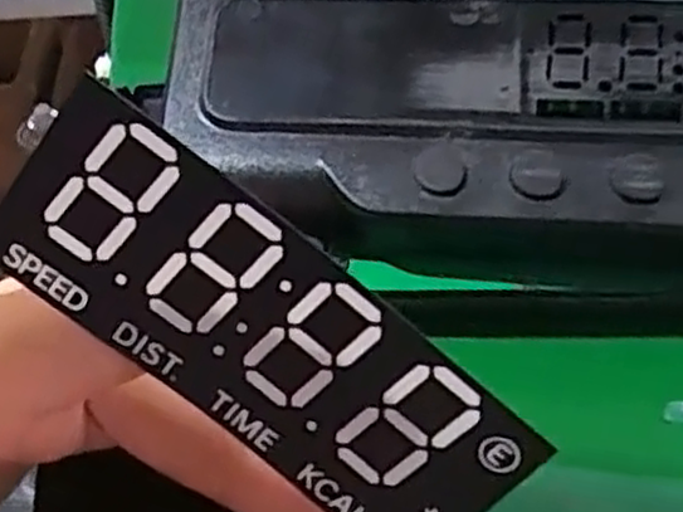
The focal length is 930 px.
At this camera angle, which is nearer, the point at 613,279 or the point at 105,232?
the point at 105,232

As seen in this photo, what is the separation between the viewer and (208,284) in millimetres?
125

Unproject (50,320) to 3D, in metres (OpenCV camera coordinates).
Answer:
(-0.041, 0.009, 0.128)

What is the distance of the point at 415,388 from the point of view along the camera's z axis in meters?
0.124

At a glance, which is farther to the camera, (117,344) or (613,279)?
(613,279)

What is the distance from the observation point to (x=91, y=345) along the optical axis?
0.129 metres

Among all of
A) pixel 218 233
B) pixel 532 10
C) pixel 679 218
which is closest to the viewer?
pixel 218 233

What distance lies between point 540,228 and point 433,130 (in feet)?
0.110

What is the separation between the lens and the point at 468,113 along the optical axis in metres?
0.222

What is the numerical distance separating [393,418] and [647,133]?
0.122 metres

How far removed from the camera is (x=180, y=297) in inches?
4.95

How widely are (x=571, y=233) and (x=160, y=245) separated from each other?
0.119 meters

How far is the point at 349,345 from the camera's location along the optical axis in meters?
0.124

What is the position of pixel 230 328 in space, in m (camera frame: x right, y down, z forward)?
(-0.015, 0.010, 0.127)

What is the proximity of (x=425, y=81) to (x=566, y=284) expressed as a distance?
2.28 inches

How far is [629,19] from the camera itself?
23.0 centimetres

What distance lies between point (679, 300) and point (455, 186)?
58mm

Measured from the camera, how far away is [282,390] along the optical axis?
0.129 metres

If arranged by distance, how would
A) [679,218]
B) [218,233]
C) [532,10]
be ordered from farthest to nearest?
[532,10] → [679,218] → [218,233]

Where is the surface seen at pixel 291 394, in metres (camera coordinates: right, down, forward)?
(-0.007, 0.019, 0.129)

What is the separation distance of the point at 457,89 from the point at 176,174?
0.392ft

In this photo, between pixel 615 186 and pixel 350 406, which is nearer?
pixel 350 406

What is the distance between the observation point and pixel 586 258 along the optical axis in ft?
0.715
